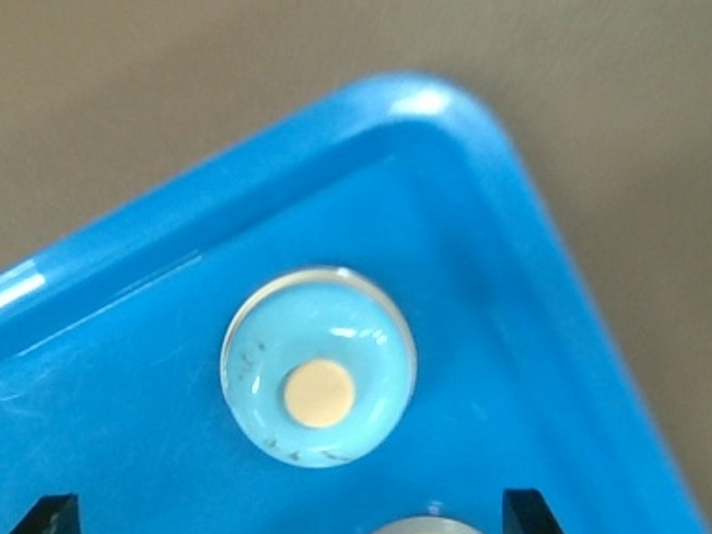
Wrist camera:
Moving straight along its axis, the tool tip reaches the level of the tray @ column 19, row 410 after 8.5 cm.
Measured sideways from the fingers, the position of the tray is 10.0 cm to the left.
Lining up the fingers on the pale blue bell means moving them 0.4 cm to the right and 1.2 cm up.
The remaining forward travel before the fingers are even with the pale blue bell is 4.7 cm.
